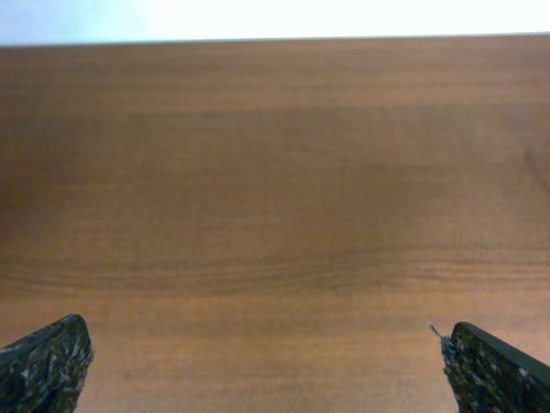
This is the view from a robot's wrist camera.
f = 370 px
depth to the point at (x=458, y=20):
59.9 centimetres
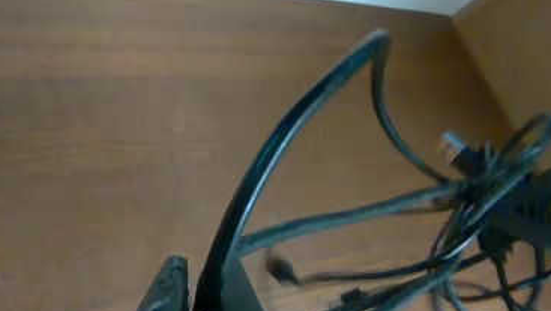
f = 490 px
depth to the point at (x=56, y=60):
47.4 centimetres
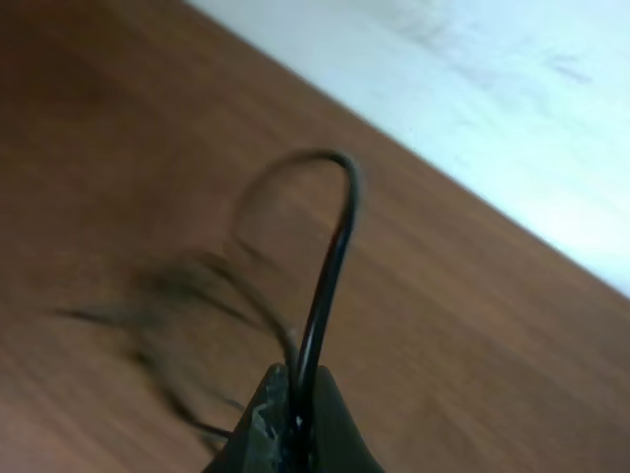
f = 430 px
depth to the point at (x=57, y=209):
37.2 centimetres
